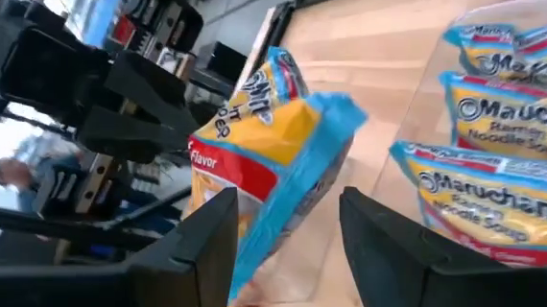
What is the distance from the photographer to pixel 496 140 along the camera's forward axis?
252mm

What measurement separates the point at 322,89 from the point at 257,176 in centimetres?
49.5

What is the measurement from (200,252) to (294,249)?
0.490 m

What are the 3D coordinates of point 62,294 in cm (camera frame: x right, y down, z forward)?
(-2.4, 1.6, 3.5)

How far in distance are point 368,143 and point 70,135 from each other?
376 mm

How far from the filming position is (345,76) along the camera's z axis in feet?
1.835

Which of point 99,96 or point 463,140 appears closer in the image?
point 99,96

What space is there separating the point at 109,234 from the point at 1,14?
2.270 feet

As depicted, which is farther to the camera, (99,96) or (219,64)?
(219,64)

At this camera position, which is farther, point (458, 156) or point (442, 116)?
point (442, 116)

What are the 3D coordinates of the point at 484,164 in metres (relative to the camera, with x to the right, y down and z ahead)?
(0.154, 0.008, 0.231)

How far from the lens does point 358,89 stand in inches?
20.51

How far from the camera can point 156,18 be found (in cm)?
23.1

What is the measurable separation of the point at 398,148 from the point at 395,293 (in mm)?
237

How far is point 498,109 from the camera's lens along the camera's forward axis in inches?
9.80

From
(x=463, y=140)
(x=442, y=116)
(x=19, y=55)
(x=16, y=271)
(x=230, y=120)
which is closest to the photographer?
(x=16, y=271)

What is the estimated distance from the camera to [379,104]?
0.471 m

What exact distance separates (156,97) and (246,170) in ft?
0.328

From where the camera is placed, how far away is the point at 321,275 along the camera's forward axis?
45.9 cm

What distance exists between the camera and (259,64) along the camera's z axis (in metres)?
0.868

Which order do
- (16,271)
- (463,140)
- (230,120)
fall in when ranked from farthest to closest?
(463,140) > (230,120) > (16,271)

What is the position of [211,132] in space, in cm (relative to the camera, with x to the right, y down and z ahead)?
(-3.2, -1.1, 16.2)

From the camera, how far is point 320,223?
0.498 metres
